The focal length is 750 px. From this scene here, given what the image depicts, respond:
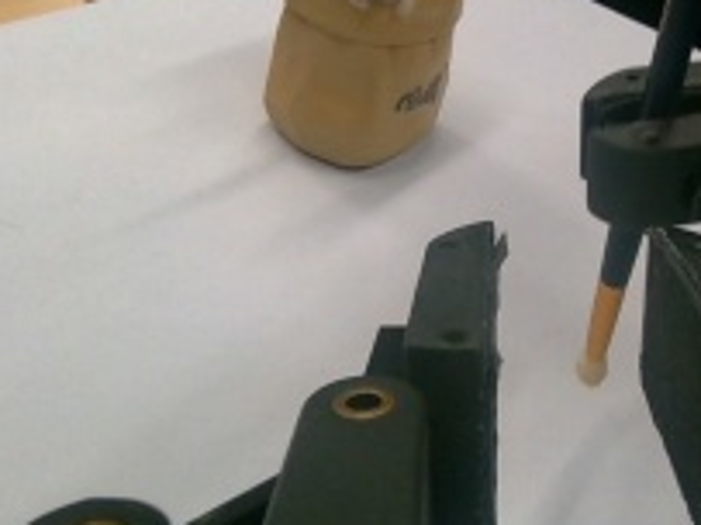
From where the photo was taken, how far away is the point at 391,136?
1.092ft

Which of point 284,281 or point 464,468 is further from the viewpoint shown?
point 284,281

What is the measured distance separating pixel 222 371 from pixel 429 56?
0.159 metres

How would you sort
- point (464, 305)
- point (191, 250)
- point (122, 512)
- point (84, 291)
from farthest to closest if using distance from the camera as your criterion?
point (191, 250)
point (84, 291)
point (464, 305)
point (122, 512)

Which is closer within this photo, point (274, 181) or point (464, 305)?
point (464, 305)

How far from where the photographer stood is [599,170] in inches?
5.56

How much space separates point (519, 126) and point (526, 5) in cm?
15.7

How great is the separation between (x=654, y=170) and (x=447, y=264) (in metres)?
0.061

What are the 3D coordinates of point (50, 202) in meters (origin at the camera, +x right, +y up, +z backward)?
(-0.109, 0.022, -0.305)

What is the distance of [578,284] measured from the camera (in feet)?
0.988

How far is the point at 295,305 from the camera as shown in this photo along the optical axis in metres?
0.278

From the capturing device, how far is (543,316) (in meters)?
0.286

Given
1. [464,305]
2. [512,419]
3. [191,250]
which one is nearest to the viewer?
[464,305]

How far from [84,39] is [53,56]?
0.87 inches

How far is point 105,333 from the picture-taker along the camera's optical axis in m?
0.261

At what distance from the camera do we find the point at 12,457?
8.86 inches

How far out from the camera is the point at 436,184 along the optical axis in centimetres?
34.1

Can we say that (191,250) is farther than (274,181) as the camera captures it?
No

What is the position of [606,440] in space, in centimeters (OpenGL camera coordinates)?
(8.7, -6.1, -24.5)

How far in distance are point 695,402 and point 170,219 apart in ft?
0.827

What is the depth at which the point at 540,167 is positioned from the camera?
361 millimetres

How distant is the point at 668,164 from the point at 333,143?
210 millimetres

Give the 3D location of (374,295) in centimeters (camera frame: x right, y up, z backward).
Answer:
(1.0, -1.2, -28.5)
